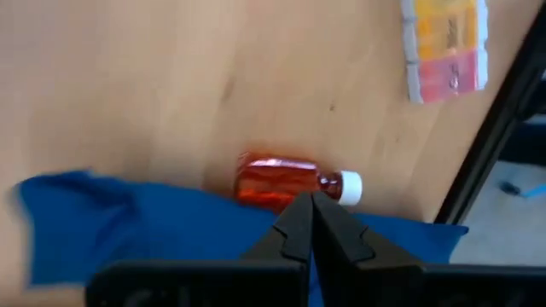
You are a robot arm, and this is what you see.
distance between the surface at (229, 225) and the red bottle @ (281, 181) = 5.8 cm
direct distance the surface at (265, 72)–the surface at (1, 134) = 21.1 cm
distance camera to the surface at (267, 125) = 23.4 cm
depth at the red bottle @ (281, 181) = 22.5 cm
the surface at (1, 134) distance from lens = 21.3 cm
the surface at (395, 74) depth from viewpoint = 23.5 cm
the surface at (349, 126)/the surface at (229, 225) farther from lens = the surface at (349, 126)
